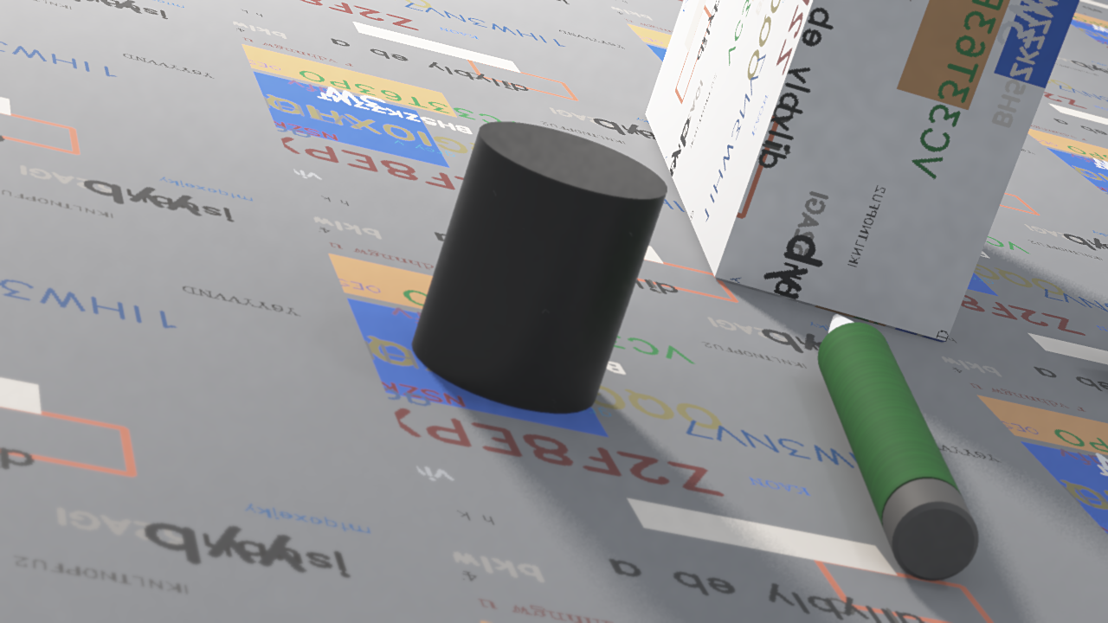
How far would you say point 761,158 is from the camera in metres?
0.59

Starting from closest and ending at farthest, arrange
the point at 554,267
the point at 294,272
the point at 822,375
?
1. the point at 554,267
2. the point at 294,272
3. the point at 822,375

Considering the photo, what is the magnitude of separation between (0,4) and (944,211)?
9.69 inches

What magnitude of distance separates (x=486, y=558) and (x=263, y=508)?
0.04 metres

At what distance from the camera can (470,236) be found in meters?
0.47

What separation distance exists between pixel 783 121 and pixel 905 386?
0.10 m

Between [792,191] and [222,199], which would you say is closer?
[222,199]

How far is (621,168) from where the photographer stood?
1.580ft

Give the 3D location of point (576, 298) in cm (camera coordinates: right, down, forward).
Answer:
(0.4, -0.2, 46.7)

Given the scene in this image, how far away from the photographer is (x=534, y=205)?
0.46 metres

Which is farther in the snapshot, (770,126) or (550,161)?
(770,126)

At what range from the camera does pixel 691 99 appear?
0.68 meters

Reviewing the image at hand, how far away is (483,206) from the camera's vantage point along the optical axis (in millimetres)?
466

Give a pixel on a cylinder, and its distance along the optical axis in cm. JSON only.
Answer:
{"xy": [537, 267], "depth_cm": 46.3}

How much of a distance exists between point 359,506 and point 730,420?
0.12 m

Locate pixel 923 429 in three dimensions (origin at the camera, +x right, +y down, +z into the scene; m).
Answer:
(0.074, 0.024, 0.486)

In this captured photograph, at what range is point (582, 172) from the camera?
1.539 ft

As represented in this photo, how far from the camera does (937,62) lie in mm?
582
